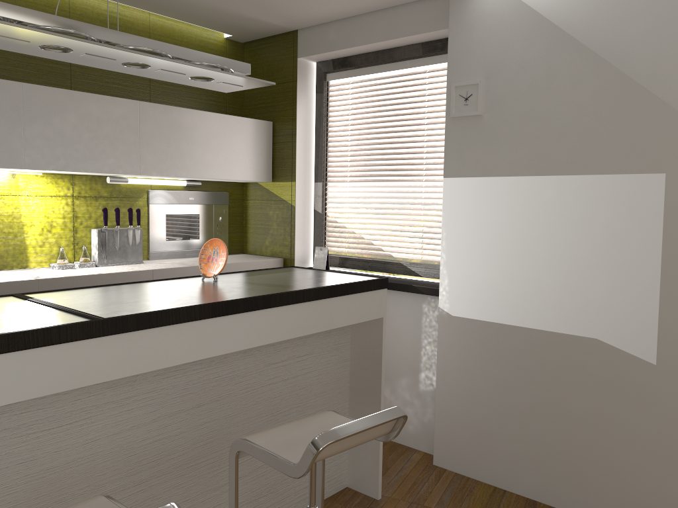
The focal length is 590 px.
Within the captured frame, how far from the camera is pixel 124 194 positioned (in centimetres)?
375

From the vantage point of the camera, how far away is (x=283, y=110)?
4165 millimetres

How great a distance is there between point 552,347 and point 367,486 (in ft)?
3.85

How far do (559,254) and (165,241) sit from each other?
8.28ft

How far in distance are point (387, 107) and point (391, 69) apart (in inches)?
356

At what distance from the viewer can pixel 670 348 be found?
256cm

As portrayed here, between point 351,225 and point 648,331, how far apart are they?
202 centimetres

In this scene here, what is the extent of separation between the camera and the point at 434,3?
3338 mm

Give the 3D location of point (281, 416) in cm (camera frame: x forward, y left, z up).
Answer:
(269, 26, -74)

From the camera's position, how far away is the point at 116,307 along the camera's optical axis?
6.49ft

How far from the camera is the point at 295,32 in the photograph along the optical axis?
13.3 ft

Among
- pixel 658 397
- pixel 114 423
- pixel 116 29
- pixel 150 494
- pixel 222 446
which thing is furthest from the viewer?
pixel 116 29

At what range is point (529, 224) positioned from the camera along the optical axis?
2936mm

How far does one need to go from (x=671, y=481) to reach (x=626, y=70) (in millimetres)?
1829

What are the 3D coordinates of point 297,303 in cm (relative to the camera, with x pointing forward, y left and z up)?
(242, 17, -21)

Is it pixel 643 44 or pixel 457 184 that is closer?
pixel 643 44

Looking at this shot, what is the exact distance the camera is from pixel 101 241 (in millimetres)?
3495

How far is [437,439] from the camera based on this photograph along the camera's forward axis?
3.35 meters

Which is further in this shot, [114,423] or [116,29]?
[116,29]

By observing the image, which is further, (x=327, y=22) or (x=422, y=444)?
(x=327, y=22)

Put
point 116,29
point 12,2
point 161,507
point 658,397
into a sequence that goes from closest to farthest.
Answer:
point 161,507, point 658,397, point 12,2, point 116,29

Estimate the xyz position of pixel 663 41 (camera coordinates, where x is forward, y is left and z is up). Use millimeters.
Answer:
(2510, -1385, 910)

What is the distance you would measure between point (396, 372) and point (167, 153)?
1.95m
